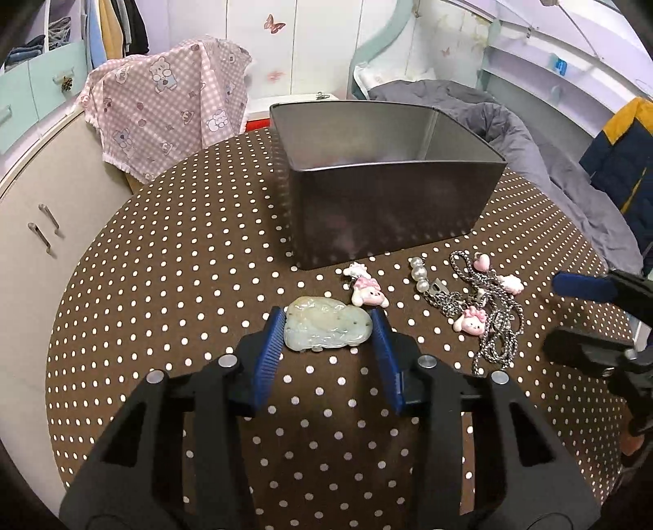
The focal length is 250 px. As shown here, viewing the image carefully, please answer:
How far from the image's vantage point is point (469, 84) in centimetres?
148.0

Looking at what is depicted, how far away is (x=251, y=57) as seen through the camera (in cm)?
109.7

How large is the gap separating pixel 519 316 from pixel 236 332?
0.178m

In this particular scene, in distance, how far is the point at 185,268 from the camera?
14.1 centimetres

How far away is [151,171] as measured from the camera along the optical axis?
0.754 meters

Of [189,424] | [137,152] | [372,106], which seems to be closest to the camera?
[189,424]

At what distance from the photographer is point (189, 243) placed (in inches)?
6.07

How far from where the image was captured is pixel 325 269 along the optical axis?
0.150 meters

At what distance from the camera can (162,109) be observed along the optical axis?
2.010 feet

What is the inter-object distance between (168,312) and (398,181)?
0.143m

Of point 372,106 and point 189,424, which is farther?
point 372,106

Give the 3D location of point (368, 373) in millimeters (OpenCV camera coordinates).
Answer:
(19, 58, 110)

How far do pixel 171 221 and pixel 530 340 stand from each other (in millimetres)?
271

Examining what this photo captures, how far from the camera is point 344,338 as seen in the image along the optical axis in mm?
116

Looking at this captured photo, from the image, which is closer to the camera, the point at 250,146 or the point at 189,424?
the point at 189,424

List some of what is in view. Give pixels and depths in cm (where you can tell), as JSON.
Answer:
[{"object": "dark metal box", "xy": [387, 191], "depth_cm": 11.8}, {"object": "dotted tablecloth", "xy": [162, 286], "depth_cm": 13.1}, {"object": "pink checked cloth", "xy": [162, 106], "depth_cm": 60.7}, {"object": "pink bunny charm", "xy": [367, 292], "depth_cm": 13.1}, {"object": "tangled chain", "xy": [490, 318]}, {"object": "pale green jade pendant", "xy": [326, 328], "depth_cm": 11.9}]

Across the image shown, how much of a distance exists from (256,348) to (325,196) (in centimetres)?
6.9

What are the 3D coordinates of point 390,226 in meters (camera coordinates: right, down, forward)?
(0.035, -0.015, 0.140)
